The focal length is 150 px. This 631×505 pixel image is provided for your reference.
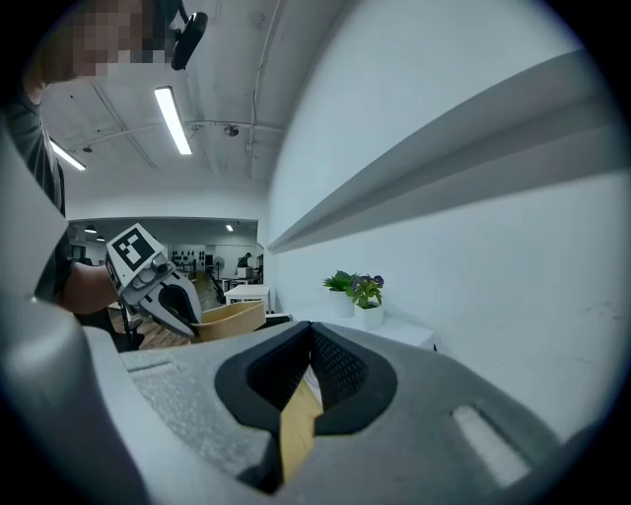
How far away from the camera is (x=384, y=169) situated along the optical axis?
1.367ft

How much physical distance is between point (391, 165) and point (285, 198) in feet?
3.787

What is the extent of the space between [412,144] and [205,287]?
5228 mm

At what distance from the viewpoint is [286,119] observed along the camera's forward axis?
1589 millimetres

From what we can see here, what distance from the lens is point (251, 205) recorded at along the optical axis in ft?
9.621

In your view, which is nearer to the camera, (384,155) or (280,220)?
(384,155)

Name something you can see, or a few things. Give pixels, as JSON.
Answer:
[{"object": "container", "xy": [230, 318]}]

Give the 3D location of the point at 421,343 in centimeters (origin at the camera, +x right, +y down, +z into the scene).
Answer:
(25.0, 22.0, 27.2)

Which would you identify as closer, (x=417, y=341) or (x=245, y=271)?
(x=417, y=341)

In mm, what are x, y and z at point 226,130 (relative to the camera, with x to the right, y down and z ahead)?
(-1115, -1500, 1412)

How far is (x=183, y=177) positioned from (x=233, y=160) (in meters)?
1.266

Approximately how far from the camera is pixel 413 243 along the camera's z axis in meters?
0.428

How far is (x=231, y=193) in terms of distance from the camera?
2798mm

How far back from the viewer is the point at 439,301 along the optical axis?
33.9 cm

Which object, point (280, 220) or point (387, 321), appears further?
point (280, 220)

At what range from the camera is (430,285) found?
1.215 feet

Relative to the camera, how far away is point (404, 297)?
1.470 ft

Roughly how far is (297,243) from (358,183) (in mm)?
1098
